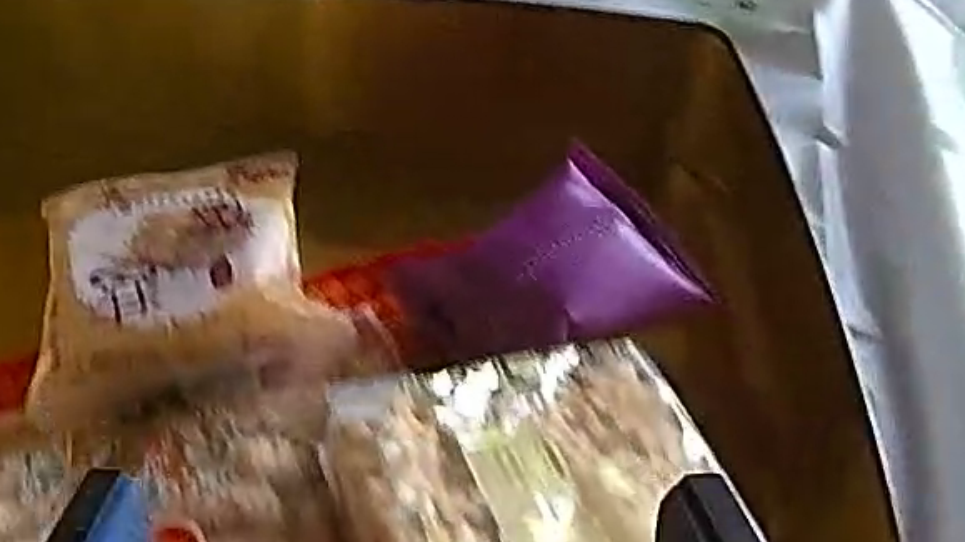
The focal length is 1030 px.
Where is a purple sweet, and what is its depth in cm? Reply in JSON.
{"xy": [580, 260], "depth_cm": 23.0}
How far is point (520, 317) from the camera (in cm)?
22.7
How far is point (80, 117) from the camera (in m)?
0.309
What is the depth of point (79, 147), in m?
0.304
